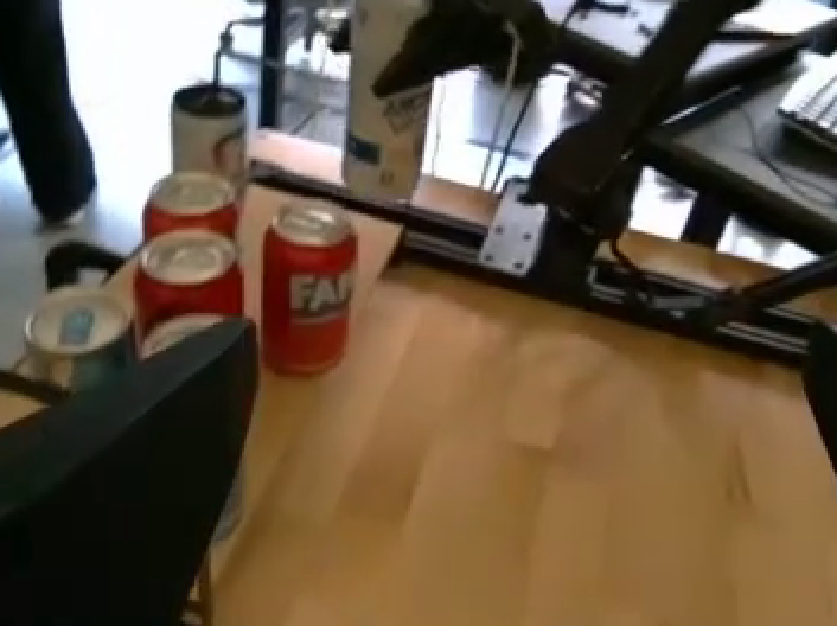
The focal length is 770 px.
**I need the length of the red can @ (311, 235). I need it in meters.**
0.125

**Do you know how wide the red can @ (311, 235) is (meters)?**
0.059

